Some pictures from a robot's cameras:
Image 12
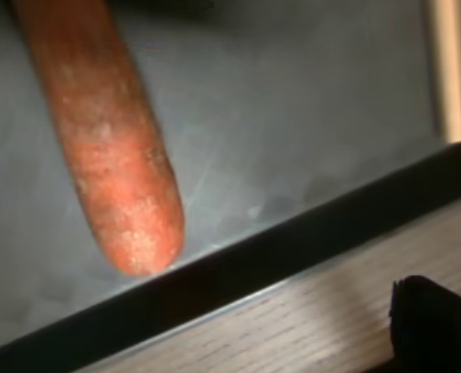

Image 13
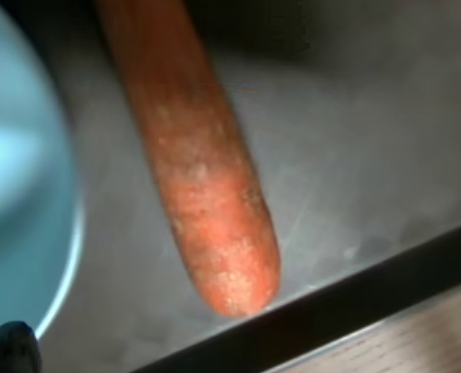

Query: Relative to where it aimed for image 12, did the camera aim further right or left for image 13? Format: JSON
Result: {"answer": "left"}
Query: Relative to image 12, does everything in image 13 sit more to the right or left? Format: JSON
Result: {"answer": "right"}
